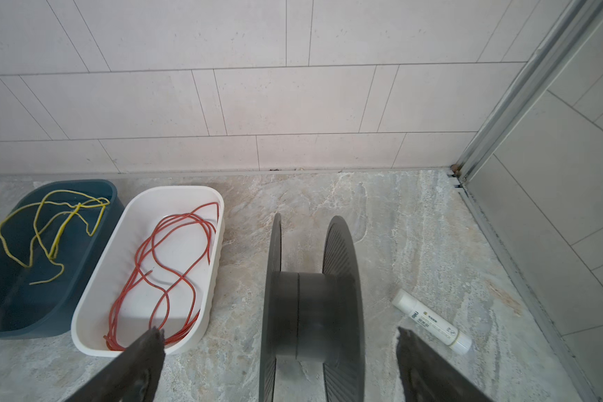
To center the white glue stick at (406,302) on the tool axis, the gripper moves 18.5 centimetres to the right and 17.0 centimetres down.
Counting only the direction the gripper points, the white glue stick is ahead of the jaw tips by 17.5 centimetres.
